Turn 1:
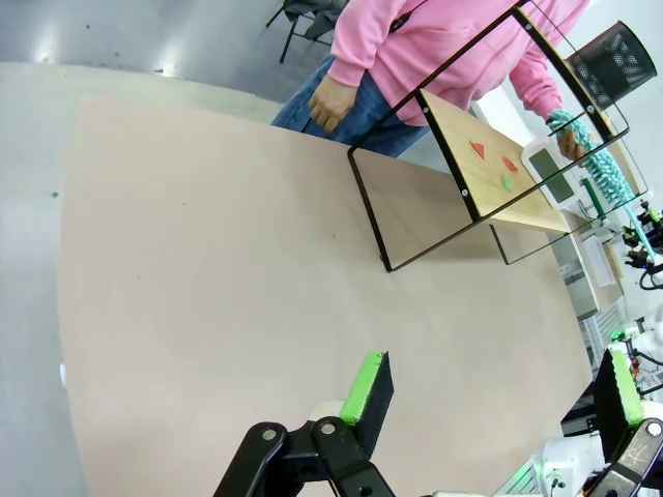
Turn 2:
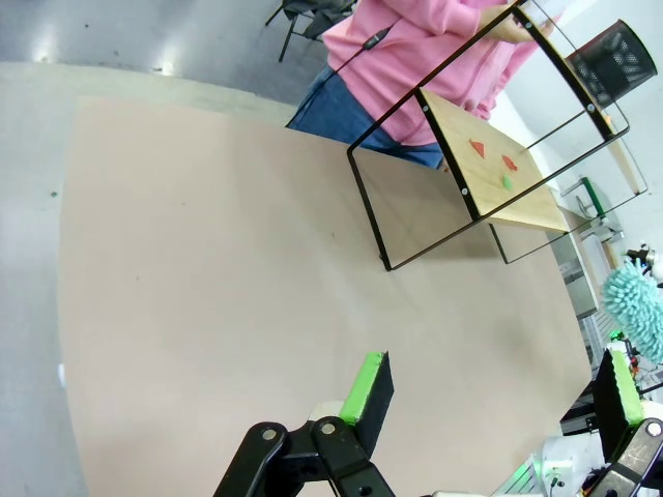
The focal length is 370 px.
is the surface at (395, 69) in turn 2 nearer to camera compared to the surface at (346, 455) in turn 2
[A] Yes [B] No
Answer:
[B]
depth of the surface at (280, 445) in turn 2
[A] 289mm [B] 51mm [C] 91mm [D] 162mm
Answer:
[C]
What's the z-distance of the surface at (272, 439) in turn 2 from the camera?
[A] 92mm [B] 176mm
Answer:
[A]
